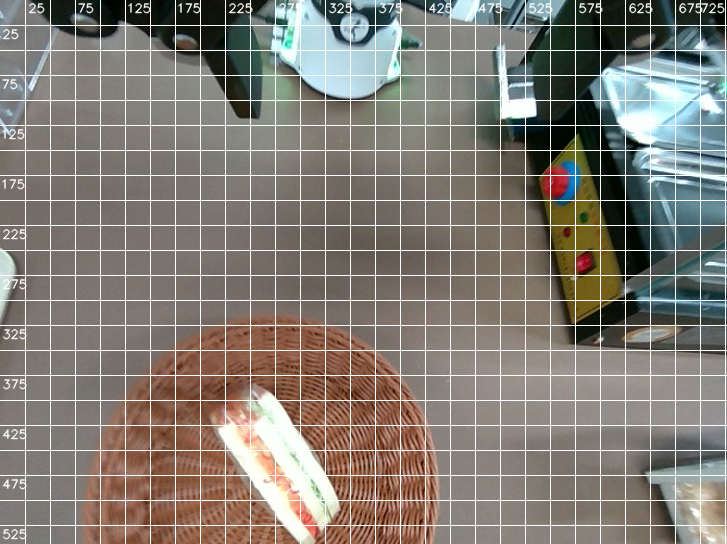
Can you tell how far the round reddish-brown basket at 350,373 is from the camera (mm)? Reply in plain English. The round reddish-brown basket at 350,373 lies at roughly 481 millimetres from the camera.
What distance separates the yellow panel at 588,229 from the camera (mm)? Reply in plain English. Along the camera's viewing axis, the yellow panel at 588,229 is 559 millimetres out.
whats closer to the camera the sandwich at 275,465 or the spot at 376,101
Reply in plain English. In this photo, of the sandwich at 275,465 and the spot at 376,101, the one closer to the camera is the sandwich at 275,465.
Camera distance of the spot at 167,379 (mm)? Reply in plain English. Relative to the camera, the spot at 167,379 sits at a depth of 421 millimetres.
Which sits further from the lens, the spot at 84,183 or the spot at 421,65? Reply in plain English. When the spot at 421,65 and the spot at 84,183 are compared by camera distance, the farther is the spot at 421,65.
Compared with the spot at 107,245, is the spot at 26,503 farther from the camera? No
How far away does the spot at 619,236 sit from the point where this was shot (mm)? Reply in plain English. The range from the camera to the spot at 619,236 is 515 millimetres.
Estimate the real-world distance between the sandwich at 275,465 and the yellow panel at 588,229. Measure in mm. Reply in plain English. As the crow flies, the sandwich at 275,465 to the yellow panel at 588,229 is 441 millimetres.
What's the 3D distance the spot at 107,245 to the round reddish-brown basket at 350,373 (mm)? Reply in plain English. The Euclidean distance from the spot at 107,245 to the round reddish-brown basket at 350,373 measures 303 millimetres.
